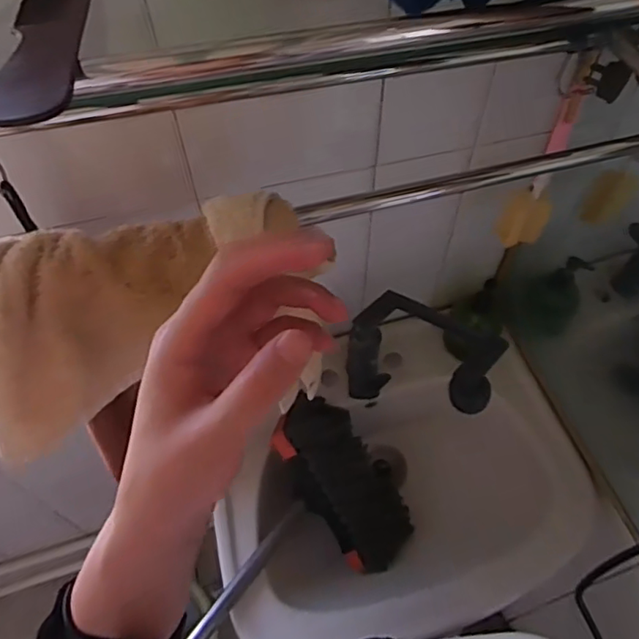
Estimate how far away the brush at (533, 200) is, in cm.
62.4
